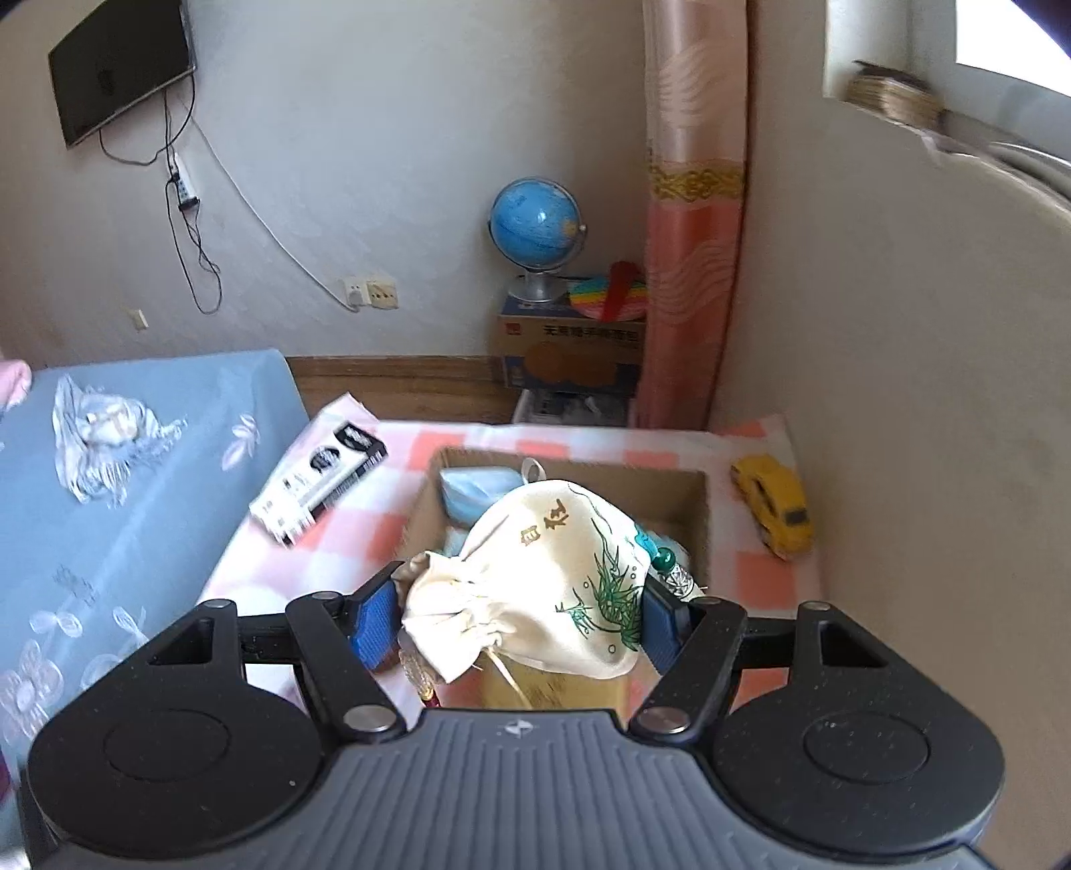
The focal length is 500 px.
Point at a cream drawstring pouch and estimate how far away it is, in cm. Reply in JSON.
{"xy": [544, 584], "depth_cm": 12.4}
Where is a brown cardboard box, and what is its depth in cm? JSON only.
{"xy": [667, 502], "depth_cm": 41.6}
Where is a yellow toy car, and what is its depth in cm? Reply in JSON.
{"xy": [771, 487], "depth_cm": 41.2}
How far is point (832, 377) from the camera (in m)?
0.397
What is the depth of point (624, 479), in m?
0.409
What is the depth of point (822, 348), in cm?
42.1
